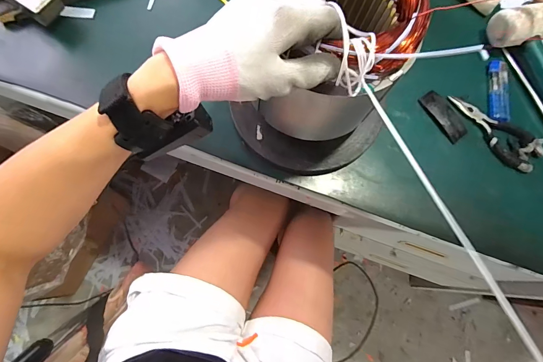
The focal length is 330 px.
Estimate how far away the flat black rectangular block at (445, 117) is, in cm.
42.2
